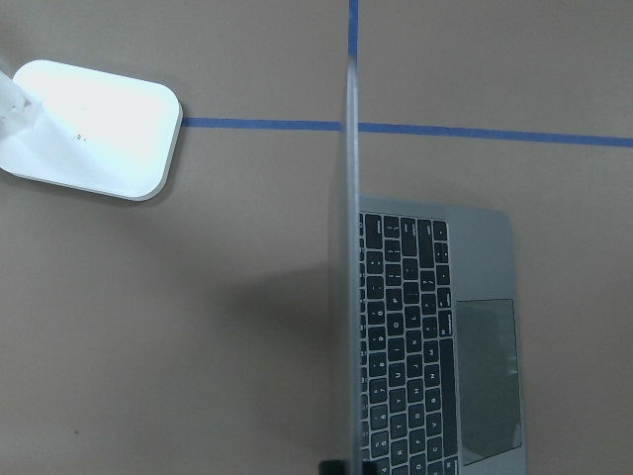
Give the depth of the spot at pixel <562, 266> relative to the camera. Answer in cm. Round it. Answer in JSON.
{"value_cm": 46}

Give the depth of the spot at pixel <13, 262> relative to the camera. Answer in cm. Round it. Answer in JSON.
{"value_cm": 43}

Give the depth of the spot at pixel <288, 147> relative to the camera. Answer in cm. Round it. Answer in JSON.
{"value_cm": 47}

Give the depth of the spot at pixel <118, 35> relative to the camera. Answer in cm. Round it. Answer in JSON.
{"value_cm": 48}

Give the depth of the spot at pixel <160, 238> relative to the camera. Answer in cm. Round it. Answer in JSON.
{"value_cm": 44}

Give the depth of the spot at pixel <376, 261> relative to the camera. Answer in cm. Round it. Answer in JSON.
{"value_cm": 41}

